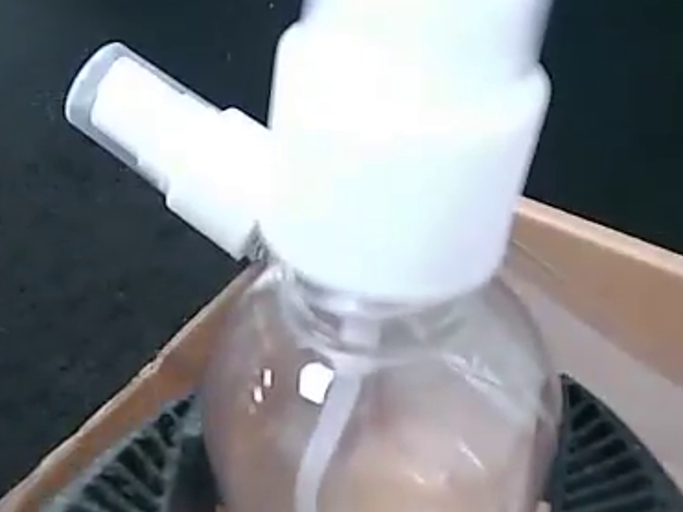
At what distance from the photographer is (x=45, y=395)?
0.197 m

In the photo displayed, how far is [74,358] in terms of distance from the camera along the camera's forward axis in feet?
0.672

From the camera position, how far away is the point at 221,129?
0.488 feet

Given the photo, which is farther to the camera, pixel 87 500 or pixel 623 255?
pixel 623 255

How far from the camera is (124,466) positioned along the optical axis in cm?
10.9

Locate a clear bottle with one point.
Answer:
[380,479]

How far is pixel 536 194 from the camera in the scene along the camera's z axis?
0.809 feet

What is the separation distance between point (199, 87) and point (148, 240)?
0.251ft

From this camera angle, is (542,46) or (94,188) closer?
(94,188)

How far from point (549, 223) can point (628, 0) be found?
0.201m

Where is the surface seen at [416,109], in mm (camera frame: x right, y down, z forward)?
(8, -15, 87)

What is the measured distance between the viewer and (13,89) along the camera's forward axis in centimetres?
29.1

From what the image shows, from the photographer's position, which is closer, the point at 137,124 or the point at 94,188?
the point at 137,124

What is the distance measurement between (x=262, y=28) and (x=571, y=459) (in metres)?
0.241

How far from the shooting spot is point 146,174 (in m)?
0.154

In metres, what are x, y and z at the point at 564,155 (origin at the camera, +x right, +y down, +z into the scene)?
(0.068, -0.030, 0.259)

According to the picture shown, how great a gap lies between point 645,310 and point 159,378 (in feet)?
0.291

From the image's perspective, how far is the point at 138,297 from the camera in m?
0.219
